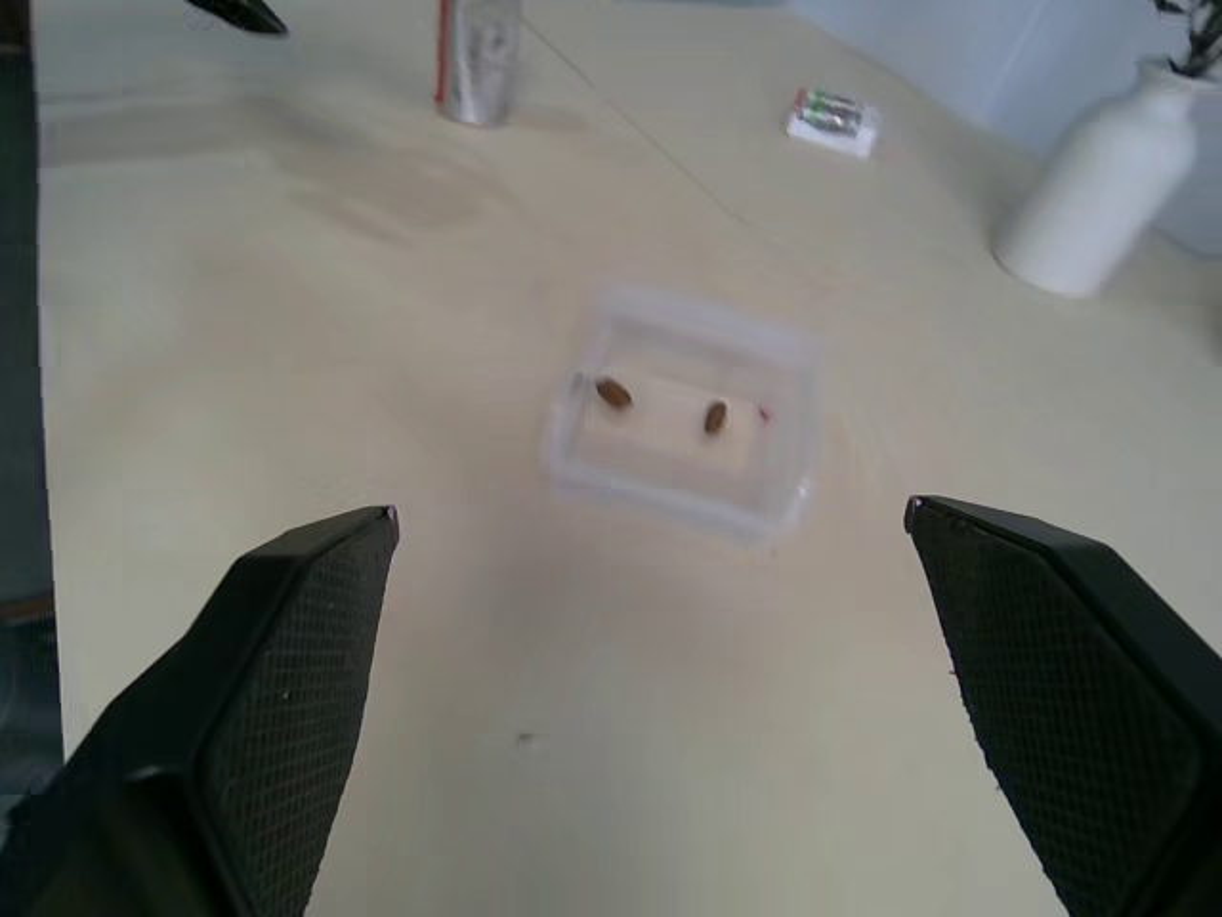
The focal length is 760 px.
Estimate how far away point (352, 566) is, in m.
0.085
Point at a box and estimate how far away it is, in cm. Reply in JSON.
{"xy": [688, 432], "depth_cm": 34.0}
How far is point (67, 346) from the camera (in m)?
0.309
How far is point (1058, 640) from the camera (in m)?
0.071
